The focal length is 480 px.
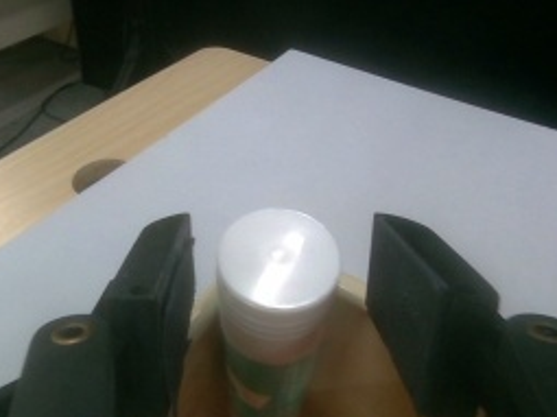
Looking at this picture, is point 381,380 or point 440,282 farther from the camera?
point 381,380

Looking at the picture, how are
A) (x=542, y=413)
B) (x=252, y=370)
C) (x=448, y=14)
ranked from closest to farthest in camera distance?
1. (x=542, y=413)
2. (x=252, y=370)
3. (x=448, y=14)

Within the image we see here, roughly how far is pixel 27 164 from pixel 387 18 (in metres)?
0.64

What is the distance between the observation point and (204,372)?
114mm

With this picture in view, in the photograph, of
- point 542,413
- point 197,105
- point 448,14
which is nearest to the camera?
point 542,413

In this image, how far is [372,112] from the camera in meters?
0.41

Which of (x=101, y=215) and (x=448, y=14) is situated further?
(x=448, y=14)

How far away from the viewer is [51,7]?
5.114ft

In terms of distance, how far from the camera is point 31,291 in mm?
244

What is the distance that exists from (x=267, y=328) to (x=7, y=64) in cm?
212.2

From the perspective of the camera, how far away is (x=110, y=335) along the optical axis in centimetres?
6.6

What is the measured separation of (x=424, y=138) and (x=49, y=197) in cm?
29.3

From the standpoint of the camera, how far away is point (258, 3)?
988mm

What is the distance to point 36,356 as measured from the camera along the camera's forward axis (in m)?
0.06

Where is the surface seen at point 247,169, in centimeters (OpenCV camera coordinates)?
(-2.3, -2.8, 34.2)

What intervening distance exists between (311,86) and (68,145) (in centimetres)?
22.0

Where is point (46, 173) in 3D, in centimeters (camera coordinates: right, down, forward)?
(-17.8, -2.7, 35.1)

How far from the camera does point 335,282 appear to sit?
0.310ft

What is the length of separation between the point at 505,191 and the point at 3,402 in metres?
0.35

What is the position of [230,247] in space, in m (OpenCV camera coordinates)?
(-0.010, 0.008, 0.096)

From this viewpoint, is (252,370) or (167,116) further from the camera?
(167,116)

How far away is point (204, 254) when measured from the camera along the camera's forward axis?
278 mm

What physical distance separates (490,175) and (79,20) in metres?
1.47
